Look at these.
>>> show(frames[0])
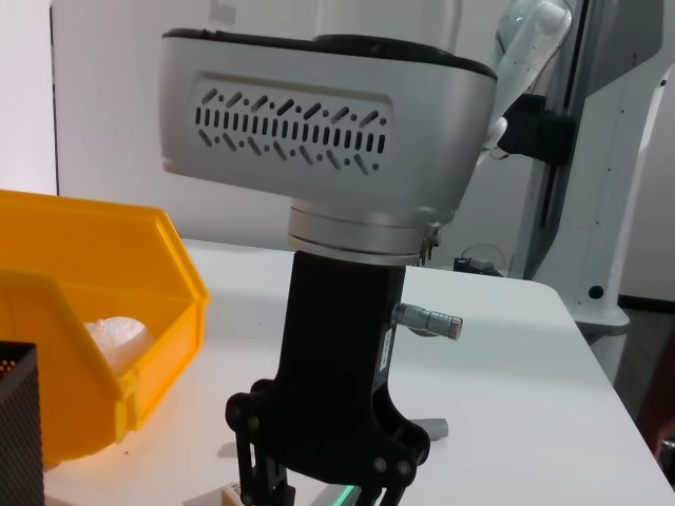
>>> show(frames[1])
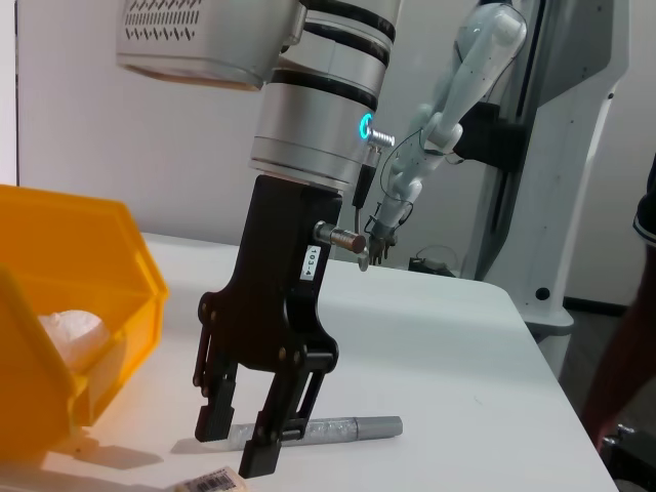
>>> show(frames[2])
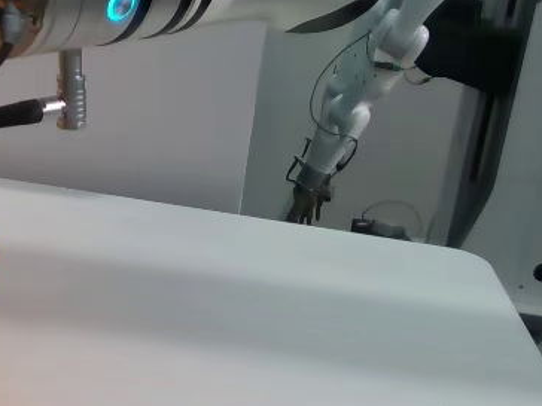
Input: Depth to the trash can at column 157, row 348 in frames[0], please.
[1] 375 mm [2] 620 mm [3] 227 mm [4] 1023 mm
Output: 1
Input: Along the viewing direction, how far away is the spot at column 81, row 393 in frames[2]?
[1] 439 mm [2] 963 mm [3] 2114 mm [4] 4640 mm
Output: 1
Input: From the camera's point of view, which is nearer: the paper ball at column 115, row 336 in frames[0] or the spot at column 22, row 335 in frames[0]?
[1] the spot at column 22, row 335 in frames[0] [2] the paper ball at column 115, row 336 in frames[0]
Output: 1
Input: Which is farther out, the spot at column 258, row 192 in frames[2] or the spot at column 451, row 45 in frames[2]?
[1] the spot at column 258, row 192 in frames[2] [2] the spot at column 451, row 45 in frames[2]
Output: 1
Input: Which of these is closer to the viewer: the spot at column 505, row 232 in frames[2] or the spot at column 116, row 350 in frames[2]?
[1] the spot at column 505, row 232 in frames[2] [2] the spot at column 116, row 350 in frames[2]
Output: 2
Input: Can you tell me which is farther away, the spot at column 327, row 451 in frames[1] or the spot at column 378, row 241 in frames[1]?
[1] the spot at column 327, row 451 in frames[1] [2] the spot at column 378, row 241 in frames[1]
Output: 2
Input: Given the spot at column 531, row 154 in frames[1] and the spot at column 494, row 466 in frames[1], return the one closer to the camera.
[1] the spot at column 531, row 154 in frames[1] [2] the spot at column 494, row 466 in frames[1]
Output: 2
